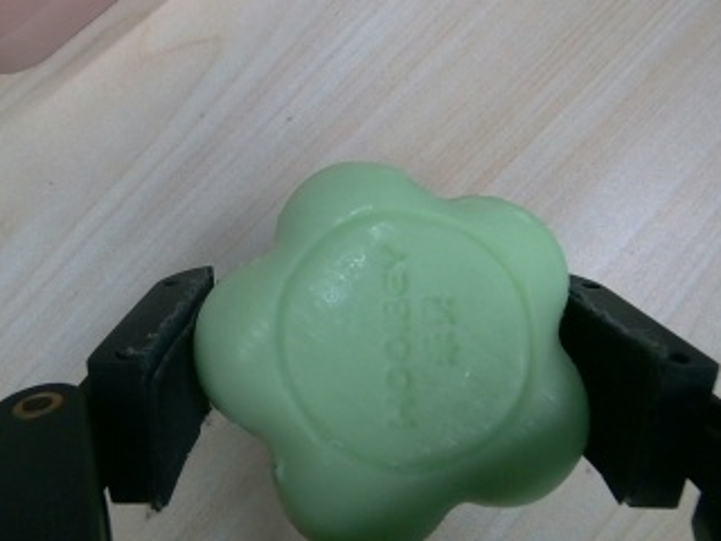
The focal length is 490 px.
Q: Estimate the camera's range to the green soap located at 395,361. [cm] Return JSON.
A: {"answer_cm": 7.0}
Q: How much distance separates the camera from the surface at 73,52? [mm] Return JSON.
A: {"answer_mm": 138}
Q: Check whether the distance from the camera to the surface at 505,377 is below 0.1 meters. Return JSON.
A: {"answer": true}
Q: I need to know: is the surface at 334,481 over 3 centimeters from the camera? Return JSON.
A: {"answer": true}
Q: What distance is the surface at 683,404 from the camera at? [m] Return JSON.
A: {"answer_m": 0.070}
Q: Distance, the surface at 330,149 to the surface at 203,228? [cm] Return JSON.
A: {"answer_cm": 4.3}
